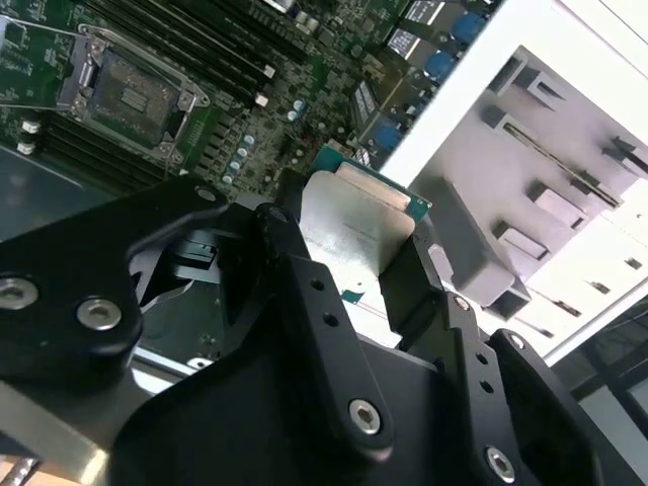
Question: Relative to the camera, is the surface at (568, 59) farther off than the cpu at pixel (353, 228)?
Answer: Yes.

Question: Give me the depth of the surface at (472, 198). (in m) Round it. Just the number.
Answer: 0.37

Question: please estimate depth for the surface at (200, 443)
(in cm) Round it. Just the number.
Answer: 6

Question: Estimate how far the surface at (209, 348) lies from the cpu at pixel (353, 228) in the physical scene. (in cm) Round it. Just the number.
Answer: 17

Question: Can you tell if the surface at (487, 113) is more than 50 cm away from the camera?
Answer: No.

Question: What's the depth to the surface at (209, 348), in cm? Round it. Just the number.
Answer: 27

